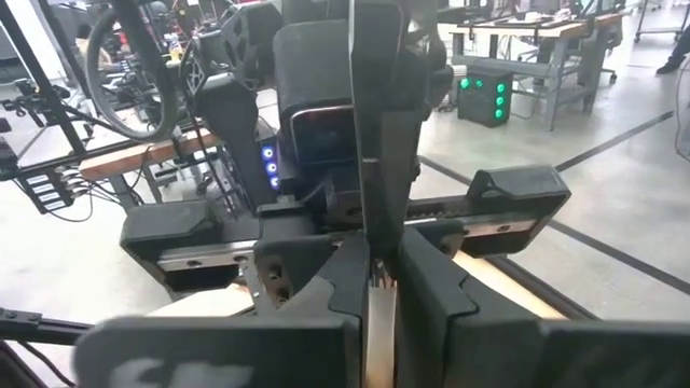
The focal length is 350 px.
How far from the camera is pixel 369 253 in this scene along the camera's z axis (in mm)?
90

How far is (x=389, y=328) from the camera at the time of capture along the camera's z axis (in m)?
0.104

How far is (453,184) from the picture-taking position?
252.3 centimetres

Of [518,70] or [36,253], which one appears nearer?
[36,253]

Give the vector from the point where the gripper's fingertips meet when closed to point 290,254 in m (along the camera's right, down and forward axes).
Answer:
(-0.034, 0.008, 0.039)

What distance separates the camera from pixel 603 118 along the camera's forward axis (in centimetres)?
306.0

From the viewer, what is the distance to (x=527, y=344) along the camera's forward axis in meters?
0.039

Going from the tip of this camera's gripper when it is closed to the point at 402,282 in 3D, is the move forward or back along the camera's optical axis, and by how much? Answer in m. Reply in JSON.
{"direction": "back", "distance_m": 0.022}

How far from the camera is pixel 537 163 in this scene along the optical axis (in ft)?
8.551

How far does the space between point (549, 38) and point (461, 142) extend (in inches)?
39.70

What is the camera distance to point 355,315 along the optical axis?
0.062 meters

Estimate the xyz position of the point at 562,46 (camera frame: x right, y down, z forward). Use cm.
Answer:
(171.2, -115.4, 273.3)

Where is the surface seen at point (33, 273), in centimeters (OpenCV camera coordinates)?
(-193.3, 49.8, 215.2)

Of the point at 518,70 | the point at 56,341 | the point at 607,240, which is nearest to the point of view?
the point at 56,341

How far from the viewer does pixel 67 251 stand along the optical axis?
7.620ft

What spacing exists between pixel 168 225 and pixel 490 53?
377.3cm

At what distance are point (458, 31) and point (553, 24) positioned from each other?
1018mm

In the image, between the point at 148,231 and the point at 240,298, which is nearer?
the point at 148,231

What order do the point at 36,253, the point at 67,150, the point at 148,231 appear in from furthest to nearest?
1. the point at 36,253
2. the point at 67,150
3. the point at 148,231

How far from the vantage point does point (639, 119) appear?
2946 mm

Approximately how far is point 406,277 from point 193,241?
0.358 ft

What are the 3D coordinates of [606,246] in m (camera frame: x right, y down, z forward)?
(1.343, 0.273, 1.781)

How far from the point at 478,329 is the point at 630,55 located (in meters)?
5.364

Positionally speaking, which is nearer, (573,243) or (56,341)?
(56,341)

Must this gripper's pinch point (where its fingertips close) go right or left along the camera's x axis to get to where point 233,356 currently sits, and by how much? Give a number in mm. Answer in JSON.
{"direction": "left", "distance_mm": 22}

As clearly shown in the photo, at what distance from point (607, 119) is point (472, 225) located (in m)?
3.712

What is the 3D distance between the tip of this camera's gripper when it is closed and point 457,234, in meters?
0.076
